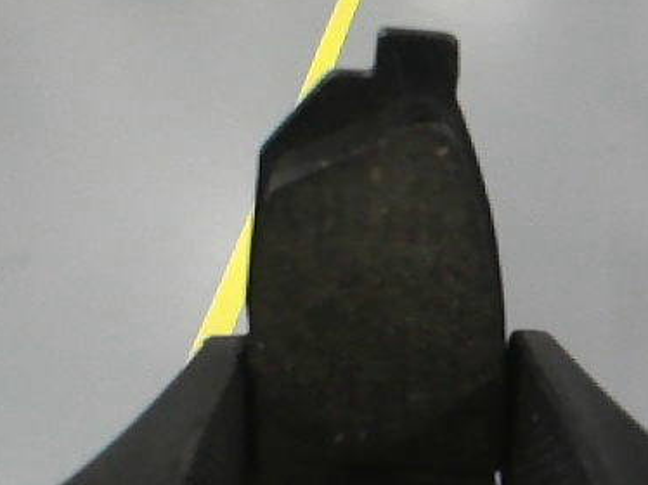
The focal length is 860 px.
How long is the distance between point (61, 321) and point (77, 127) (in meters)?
0.560

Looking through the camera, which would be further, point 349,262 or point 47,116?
point 47,116

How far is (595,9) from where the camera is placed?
7.102 feet

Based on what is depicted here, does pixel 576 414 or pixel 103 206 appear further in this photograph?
pixel 103 206

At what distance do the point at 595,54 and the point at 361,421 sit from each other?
205.6cm

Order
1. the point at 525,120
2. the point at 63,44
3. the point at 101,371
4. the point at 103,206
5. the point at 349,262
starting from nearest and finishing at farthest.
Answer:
the point at 349,262 → the point at 101,371 → the point at 103,206 → the point at 525,120 → the point at 63,44

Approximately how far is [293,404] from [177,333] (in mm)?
1343

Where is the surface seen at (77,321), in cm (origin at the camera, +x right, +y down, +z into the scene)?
(-40.9, 13.0, 147.3)

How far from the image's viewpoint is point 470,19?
2150 mm

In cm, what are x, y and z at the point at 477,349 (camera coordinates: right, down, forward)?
(2.2, 1.5, 12.1)

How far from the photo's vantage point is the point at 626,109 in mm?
1842

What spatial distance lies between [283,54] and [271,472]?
1998 millimetres

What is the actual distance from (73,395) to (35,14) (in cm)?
127.2

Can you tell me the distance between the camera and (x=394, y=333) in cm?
12.0

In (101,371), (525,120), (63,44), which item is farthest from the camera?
(63,44)

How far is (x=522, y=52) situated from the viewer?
2.025m

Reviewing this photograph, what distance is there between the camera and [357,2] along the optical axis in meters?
2.240

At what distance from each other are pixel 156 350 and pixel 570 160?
901mm

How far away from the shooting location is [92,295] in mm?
1514

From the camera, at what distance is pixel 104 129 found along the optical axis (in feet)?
6.121

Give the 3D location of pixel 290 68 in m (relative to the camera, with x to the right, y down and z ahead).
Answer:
(-0.081, -0.414, 2.017)

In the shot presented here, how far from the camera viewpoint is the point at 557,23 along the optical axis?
6.957ft

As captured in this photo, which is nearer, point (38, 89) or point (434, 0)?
point (38, 89)
